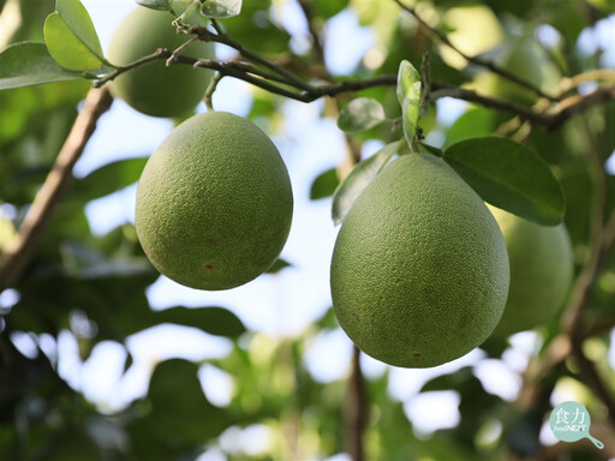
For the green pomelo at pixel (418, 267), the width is 11.4 cm.
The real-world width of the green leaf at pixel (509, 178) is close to 5.0 cm.
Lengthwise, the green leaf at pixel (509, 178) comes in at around 9.8 cm.
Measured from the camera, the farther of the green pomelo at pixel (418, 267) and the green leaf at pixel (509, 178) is the green leaf.
